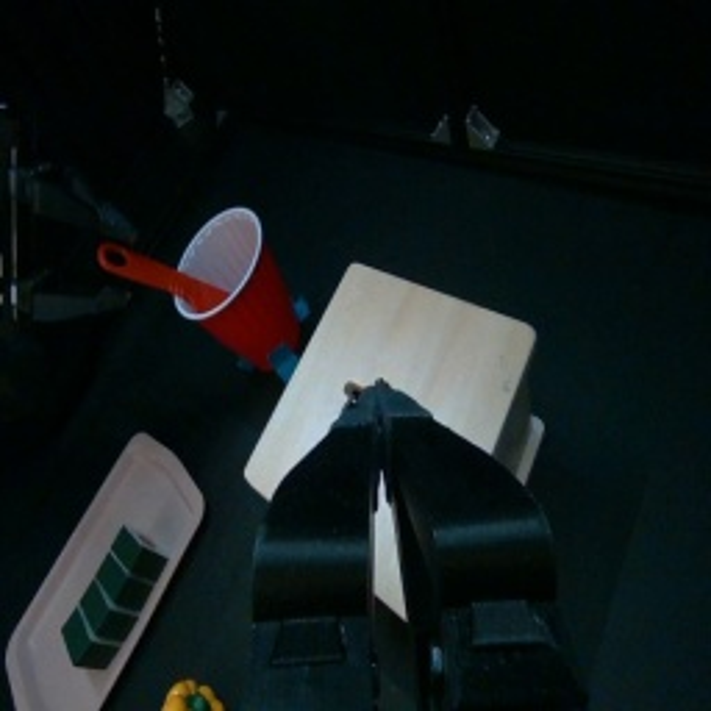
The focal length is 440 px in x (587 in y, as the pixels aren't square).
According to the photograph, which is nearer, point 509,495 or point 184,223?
point 509,495

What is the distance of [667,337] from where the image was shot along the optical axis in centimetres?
33.5

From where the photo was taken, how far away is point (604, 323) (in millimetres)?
360

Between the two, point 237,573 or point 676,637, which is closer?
point 676,637

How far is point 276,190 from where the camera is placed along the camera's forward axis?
62.2 cm

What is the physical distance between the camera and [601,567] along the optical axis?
0.292 m

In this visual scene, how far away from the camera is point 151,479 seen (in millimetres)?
496

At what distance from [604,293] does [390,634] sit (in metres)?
0.275

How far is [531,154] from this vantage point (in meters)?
0.436

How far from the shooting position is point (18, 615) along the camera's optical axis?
0.499 metres

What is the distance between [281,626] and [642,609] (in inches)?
11.59

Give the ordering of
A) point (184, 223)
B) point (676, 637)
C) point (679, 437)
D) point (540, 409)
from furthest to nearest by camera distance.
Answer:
point (184, 223) → point (540, 409) → point (679, 437) → point (676, 637)

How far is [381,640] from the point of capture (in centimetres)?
33.0

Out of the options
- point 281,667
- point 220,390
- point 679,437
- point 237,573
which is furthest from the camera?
point 220,390

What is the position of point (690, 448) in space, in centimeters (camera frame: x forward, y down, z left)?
(29.9, 4.9, -23.1)

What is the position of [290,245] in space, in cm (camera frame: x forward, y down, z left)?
(56.1, -10.4, 8.6)

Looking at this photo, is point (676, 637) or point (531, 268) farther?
point (531, 268)

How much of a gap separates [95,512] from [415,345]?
0.428m

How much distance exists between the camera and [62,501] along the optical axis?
54.7 centimetres

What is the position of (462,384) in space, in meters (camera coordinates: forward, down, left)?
(0.268, 0.014, -0.064)

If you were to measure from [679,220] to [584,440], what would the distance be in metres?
0.174

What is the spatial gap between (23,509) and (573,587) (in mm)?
653

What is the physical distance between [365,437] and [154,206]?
706 millimetres
